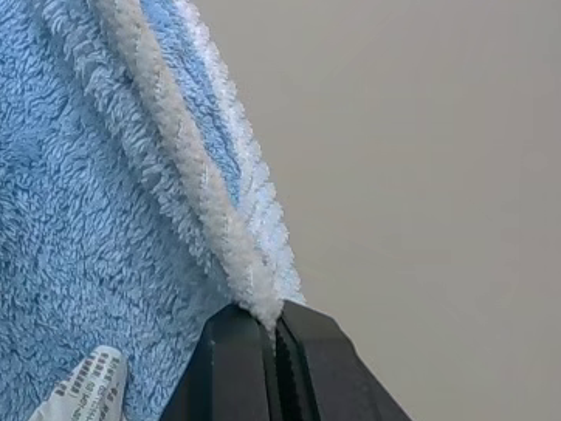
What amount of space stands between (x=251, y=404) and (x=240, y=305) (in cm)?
2.0

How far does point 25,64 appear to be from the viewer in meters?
0.12

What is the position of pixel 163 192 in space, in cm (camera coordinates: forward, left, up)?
(9.9, 1.9, 0.3)

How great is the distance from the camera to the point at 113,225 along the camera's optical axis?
11.3 cm

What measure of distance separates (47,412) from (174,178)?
47 millimetres

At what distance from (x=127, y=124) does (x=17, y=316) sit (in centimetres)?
4.1

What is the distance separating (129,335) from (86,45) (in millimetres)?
53

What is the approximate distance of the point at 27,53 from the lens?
0.392 ft

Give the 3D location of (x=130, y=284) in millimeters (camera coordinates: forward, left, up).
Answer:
(111, 28, -14)

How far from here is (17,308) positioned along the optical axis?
0.11 m

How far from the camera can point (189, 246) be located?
96 millimetres

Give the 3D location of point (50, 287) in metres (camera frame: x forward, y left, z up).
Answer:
(0.111, 0.044, -0.015)

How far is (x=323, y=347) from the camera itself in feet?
0.25

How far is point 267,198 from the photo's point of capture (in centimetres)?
12.6

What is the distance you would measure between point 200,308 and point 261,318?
2.2cm

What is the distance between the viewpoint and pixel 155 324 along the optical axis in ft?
0.35

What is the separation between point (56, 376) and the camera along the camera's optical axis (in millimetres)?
106
